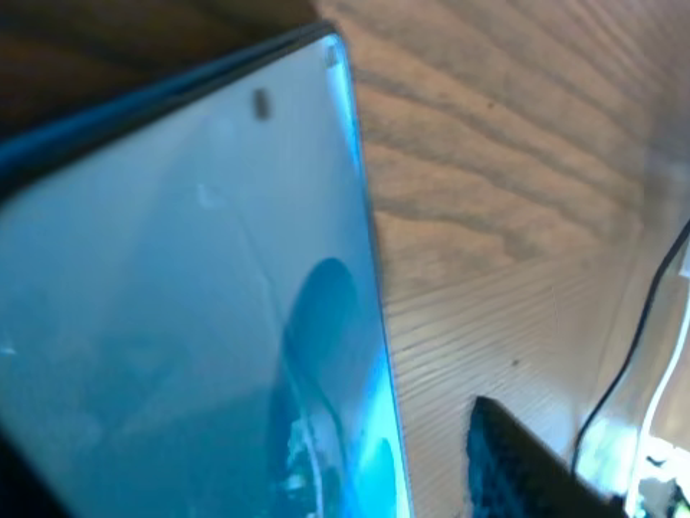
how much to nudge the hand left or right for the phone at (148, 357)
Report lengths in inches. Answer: 1.2 in left.
